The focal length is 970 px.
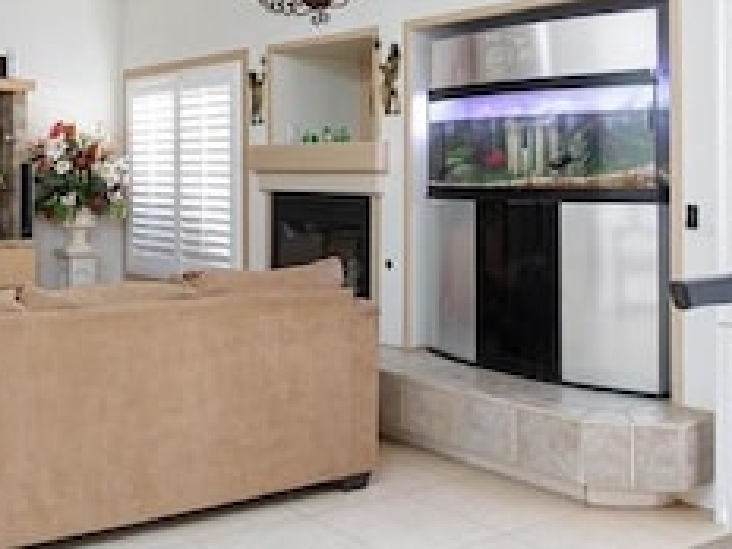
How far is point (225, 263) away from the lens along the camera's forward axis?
6.39 meters

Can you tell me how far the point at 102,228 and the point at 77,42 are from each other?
1471 mm

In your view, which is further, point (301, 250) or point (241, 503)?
point (301, 250)

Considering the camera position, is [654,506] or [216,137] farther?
[216,137]

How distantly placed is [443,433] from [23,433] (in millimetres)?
2053

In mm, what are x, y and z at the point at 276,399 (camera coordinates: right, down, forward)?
(-368, 472, 3814)

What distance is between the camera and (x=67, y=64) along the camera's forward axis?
7.07m

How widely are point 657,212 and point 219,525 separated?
217 cm

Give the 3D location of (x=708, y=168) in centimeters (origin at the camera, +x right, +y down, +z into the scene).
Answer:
(125, -43, 402)

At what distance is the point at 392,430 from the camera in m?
4.82

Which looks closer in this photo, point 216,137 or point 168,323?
point 168,323

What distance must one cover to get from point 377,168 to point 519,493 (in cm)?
182

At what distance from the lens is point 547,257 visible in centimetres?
461

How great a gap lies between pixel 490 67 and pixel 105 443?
101 inches

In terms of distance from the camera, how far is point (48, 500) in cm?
323

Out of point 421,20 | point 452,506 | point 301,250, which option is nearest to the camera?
point 452,506

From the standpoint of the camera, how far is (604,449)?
407 cm

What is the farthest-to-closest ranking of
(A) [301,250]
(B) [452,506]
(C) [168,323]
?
(A) [301,250] → (B) [452,506] → (C) [168,323]

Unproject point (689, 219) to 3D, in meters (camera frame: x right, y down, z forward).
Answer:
(1.20, -0.24, 4.10)

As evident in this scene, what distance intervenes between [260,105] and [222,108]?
0.42 metres

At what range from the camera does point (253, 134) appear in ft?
20.0

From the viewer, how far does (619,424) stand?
406 centimetres

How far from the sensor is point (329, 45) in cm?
566
